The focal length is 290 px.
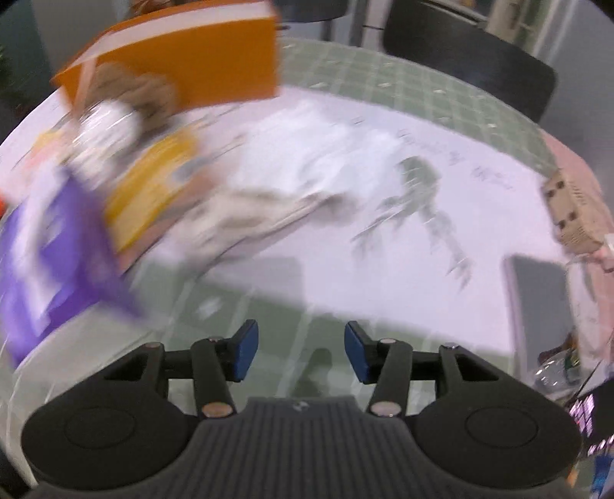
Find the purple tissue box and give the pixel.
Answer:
(58,238)

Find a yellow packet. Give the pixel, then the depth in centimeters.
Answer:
[150, 192], 19.8 centimeters

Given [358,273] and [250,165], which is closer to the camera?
[358,273]

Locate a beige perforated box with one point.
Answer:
[568,211]

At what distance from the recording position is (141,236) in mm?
206

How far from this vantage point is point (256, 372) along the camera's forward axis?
182 mm

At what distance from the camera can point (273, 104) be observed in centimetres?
32.6

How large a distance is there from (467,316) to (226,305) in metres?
0.192

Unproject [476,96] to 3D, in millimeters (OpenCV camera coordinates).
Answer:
(316, -297, 392)

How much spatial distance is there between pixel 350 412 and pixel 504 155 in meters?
0.424

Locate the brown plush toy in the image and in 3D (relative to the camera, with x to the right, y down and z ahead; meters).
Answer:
(142, 92), at (-0.163, -0.169, 0.223)

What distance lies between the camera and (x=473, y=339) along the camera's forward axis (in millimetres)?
197

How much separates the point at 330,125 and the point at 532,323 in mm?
300

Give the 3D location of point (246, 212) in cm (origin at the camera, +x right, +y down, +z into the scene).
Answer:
(-4.4, -3.6, 22.0)

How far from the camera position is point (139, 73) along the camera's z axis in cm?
24.8

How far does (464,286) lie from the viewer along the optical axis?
0.219m

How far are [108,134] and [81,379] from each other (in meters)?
0.226

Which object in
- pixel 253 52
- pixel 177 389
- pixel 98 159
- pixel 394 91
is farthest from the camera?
pixel 394 91

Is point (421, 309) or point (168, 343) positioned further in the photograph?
point (421, 309)

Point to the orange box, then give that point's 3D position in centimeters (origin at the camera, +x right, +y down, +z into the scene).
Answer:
(200, 65), at (-12.1, -22.7, 26.7)

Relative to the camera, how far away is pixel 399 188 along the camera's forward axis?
265mm

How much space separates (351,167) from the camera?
0.276 meters
